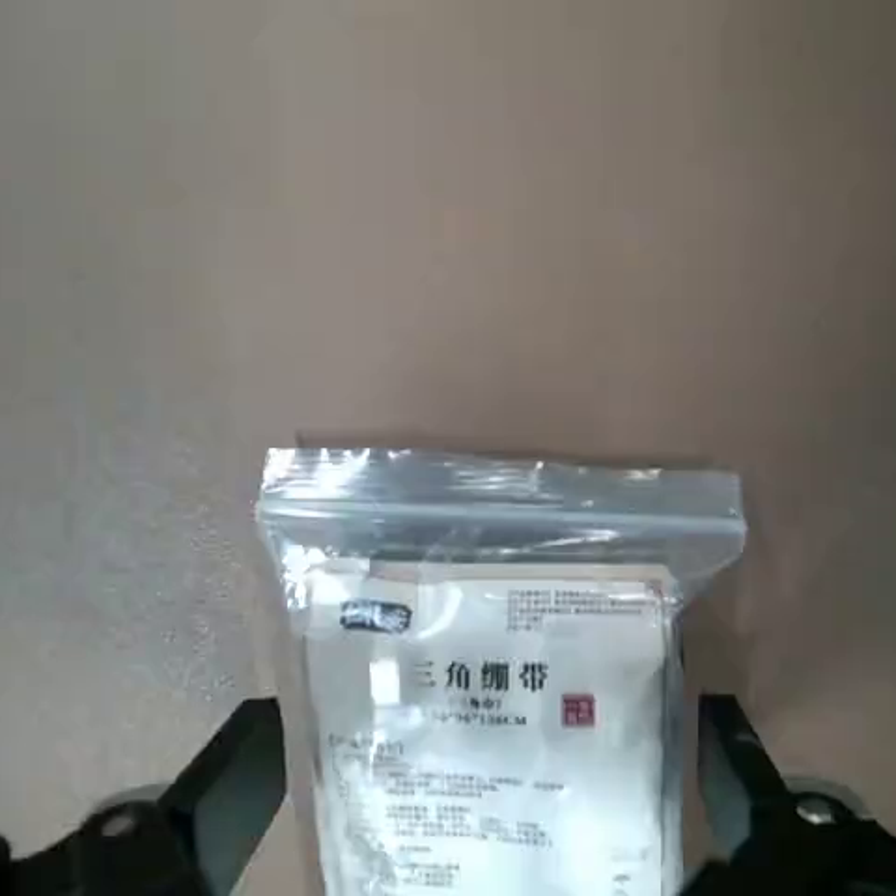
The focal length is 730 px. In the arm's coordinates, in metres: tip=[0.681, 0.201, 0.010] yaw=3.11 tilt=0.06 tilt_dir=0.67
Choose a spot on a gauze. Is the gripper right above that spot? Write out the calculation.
Gauze: at (499, 693)
Spot straight below the gripper: (496, 704)
Gap right in the image ≈ 0.003 m
Gap up in the image ≈ 0.012 m
Image right, in the arm's axes = (cos(yaw), sin(yaw)) = (cos(3.11), sin(3.11)) = (-1.000, 0.032)
Image up, in the arm's axes = (-sin(yaw), cos(yaw)) = (-0.032, -1.000)
Move = gap right × image right + gap up × image up = 0.003 × (-1.000, 0.032) + 0.012 × (-0.032, -1.000) = (-0.003, -0.012) m
Goal = tip + move = (0.681, 0.201) + (-0.003, -0.012) = (0.678, 0.189) m
Distance to move = √((-0.003)² + (-0.012)²) = 0.012 m
Lined up (within 0.02 m)? 0.012 < 0.02, so yes
